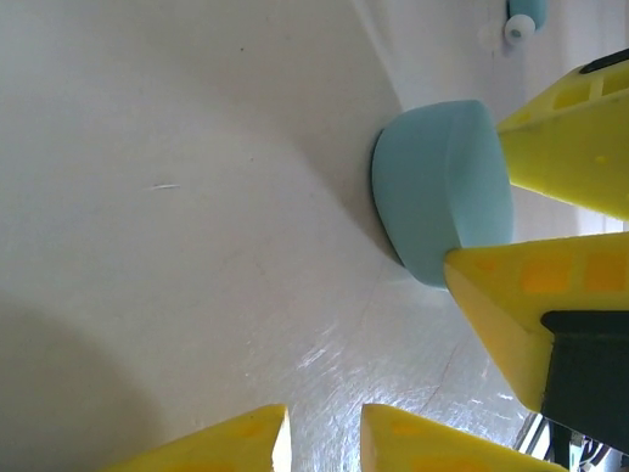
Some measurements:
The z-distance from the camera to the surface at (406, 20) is 15 cm.
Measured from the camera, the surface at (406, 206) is 12 cm away.
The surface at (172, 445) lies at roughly 7 cm from the camera.
